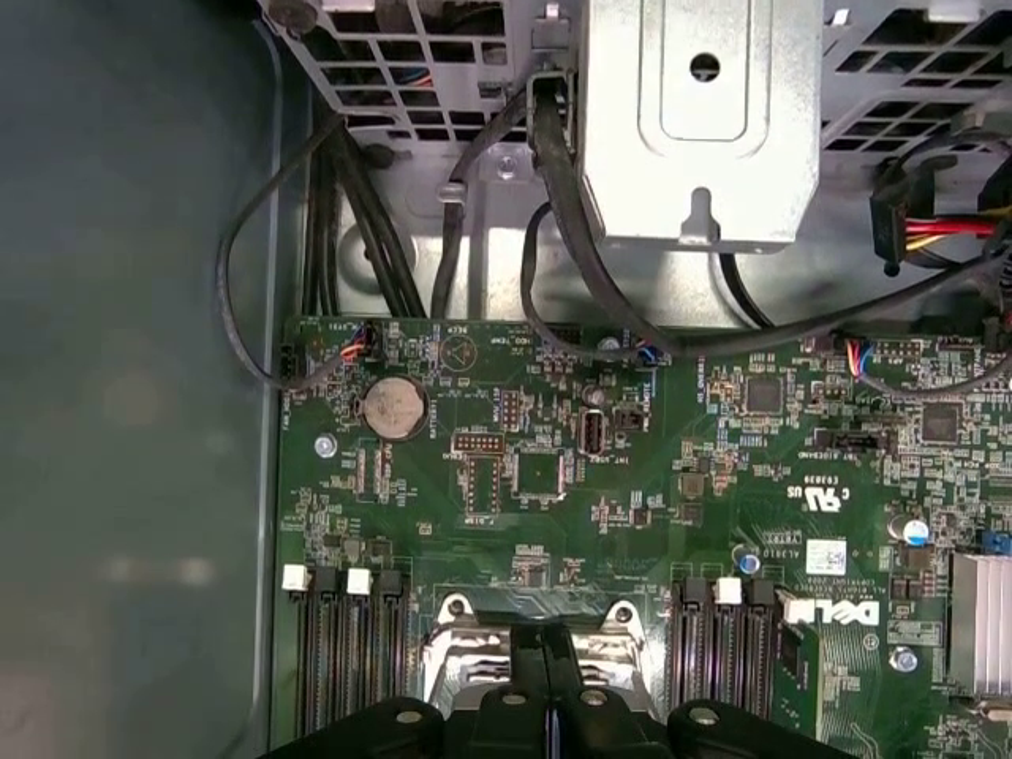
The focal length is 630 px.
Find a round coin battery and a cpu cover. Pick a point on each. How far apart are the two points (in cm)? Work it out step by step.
Round coin battery: pixel (394, 408), depth ~ 20.5 cm
Cpu cover: pixel (468, 631), depth ~ 19.9 cm
Difference across the image ~ 7.5 cm
Depth difference = 20.5 - 19.9 = 0.6 cm
Total distance = sqrt(difference across the image**2 + depth difference**2) = sqrt(7.5**2 + 0.6**2) = 7.5 cm
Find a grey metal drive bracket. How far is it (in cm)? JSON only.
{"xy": [706, 109], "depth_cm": 12.8}
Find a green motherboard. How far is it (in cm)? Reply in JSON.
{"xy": [634, 476], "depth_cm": 20.9}
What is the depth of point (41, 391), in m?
0.11
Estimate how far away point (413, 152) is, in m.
0.23
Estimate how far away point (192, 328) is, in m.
0.16
